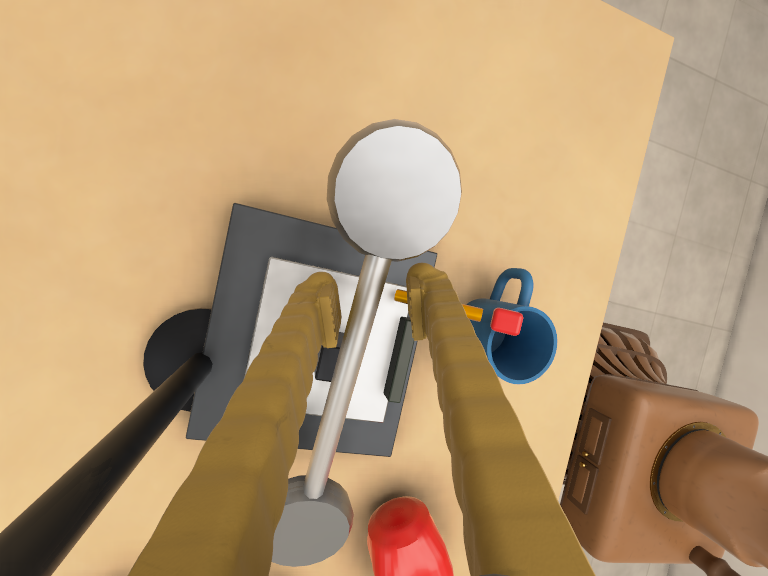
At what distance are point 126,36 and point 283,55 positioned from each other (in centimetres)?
13.0

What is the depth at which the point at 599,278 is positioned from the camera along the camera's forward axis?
1.428 ft

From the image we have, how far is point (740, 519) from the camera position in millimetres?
579

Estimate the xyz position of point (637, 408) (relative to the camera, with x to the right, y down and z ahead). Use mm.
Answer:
(496, 236, 680)

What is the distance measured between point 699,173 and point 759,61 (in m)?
0.59

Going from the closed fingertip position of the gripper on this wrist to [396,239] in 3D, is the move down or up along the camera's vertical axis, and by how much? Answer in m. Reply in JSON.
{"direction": "up", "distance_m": 0.034}

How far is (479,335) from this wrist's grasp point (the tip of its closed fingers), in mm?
143

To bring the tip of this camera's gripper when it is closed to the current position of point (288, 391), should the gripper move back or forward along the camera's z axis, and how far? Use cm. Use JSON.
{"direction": "back", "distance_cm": 11.4}

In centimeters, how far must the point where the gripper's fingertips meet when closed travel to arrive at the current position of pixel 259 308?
13.1

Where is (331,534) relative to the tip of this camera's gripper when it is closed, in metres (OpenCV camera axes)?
(-0.032, 0.177, 0.026)

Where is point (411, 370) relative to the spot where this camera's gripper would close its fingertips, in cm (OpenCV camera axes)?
(3.8, 8.5, 15.5)

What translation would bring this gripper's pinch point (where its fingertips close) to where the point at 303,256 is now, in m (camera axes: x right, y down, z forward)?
(-0.068, -0.037, 0.092)

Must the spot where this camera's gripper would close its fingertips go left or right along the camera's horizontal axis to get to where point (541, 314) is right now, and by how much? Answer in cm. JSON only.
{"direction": "right", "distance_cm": 15.4}

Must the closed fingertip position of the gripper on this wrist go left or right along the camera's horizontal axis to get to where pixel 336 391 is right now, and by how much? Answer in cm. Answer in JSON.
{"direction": "left", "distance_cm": 2.3}

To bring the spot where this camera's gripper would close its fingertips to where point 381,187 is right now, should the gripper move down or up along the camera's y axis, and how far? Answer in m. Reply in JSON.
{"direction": "up", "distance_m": 0.059}

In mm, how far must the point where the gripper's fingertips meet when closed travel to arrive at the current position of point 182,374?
157

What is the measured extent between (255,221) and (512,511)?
30.2cm

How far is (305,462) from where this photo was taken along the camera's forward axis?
1.214 ft

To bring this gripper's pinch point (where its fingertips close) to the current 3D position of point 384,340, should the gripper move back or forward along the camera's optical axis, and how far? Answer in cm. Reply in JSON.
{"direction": "forward", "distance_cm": 10.8}

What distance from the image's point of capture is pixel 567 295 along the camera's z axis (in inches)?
16.80
